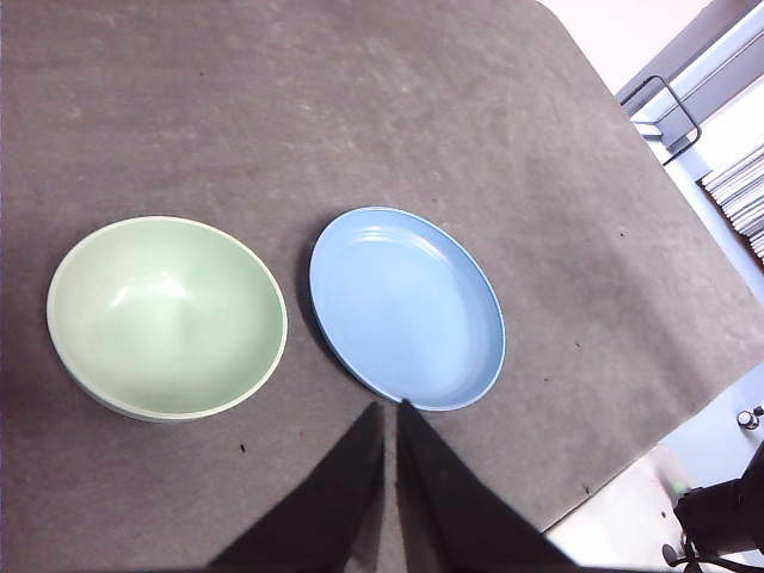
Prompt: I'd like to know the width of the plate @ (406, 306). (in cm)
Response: 19.7 centimetres

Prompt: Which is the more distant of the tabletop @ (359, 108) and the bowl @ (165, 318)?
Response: The tabletop

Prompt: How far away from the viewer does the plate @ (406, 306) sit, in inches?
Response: 19.4 inches

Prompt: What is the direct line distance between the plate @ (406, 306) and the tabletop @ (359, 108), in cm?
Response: 25.7 centimetres

